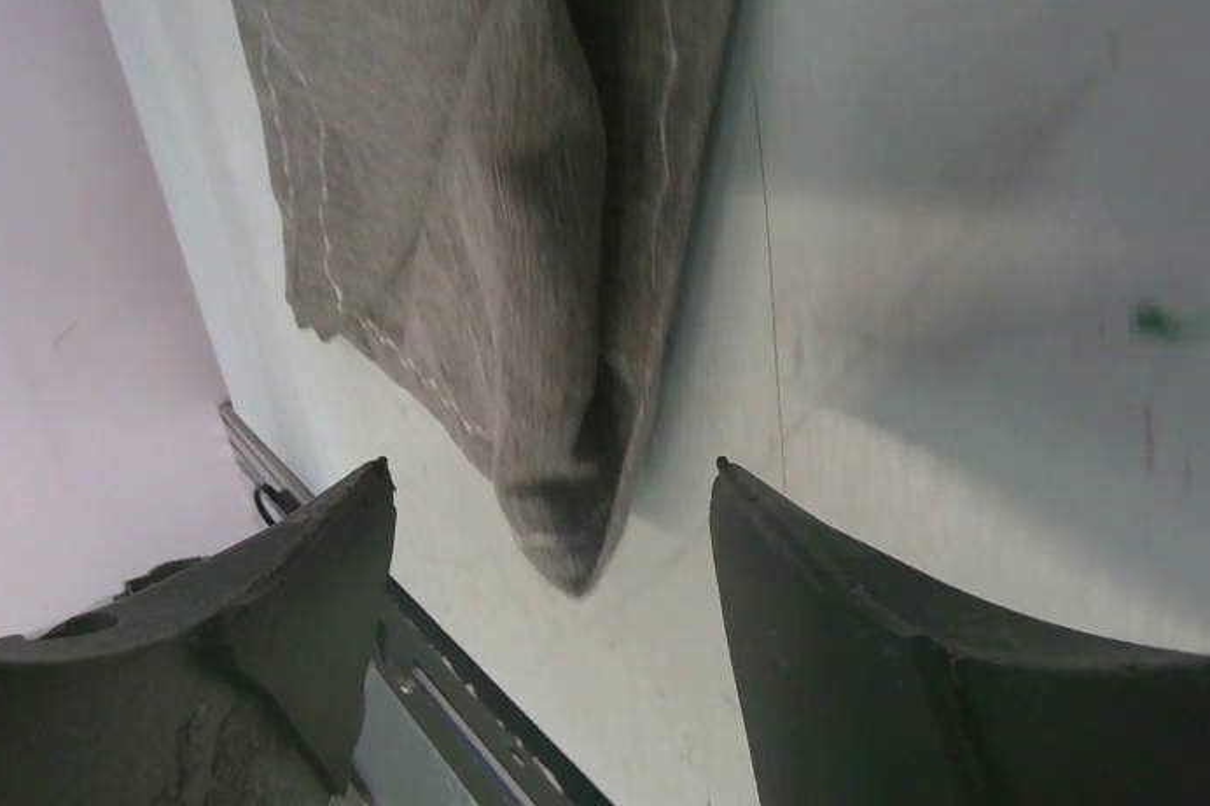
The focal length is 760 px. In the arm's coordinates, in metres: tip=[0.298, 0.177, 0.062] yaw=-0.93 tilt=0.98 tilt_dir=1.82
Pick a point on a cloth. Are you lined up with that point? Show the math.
Cloth: at (488, 93)
Spot straight below the gripper: (729, 390)
Error right in the picture: about -0.044 m
Error up in the picture: about 0.063 m
Picture right, in the arm's axes = (cos(yaw), sin(yaw)) = (cos(-0.93), sin(-0.93)) = (0.598, -0.802)
Picture up, in the arm's axes = (-sin(yaw), cos(yaw)) = (0.802, 0.598)
Move = error right * picture right + error up * picture up = -0.044 * (0.598, -0.802) + 0.063 * (0.802, 0.598) = (0.024, 0.073) m
New position = tip + move = (0.298, 0.177) + (0.024, 0.073) = (0.322, 0.250) m
Distance to move = sqrt(0.024^2 + 0.073^2) = 0.077 m
Lined up (within 0.02 m)? 0.077 >= 0.02, so no
